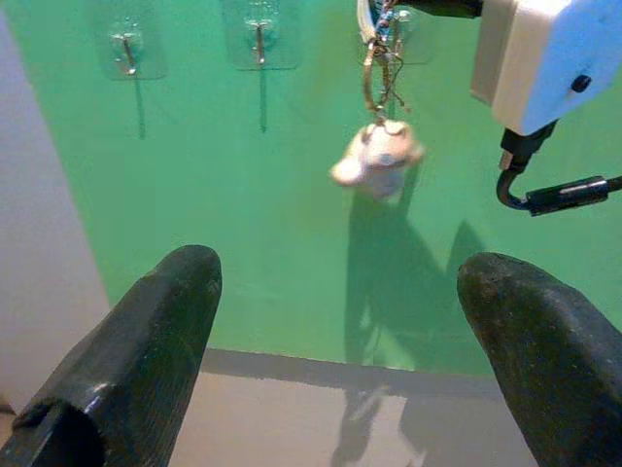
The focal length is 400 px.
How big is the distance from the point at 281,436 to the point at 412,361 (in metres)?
0.253

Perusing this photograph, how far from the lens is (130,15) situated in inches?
10.78

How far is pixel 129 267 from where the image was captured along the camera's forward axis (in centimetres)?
39.5

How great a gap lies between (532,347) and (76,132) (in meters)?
0.367

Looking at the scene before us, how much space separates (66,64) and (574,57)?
1.094 feet

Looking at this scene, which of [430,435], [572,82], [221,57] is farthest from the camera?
[430,435]

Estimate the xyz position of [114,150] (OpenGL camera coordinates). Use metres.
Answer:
(-0.170, 0.071, -0.331)

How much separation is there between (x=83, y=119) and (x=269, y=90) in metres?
0.162

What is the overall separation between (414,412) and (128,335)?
1.557 ft

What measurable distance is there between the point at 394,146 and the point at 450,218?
0.117 metres

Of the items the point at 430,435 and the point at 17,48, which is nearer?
the point at 17,48

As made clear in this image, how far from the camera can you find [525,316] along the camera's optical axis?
0.076 metres

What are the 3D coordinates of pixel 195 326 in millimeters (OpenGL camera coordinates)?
(-24, -19, -80)

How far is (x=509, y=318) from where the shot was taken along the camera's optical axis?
0.080 metres

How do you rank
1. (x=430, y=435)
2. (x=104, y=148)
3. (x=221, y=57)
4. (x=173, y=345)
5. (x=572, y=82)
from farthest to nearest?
1. (x=430, y=435)
2. (x=104, y=148)
3. (x=221, y=57)
4. (x=572, y=82)
5. (x=173, y=345)

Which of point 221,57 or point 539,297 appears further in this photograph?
point 221,57

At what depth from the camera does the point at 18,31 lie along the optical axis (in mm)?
293

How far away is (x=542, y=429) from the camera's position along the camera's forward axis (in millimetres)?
70

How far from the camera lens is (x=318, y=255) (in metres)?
0.351

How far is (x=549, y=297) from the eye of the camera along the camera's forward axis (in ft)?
0.241

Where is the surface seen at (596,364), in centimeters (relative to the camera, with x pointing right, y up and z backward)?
(4.4, -2.0, -6.1)

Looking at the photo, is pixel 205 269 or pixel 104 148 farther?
pixel 104 148

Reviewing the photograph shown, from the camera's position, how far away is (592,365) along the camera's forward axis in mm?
61
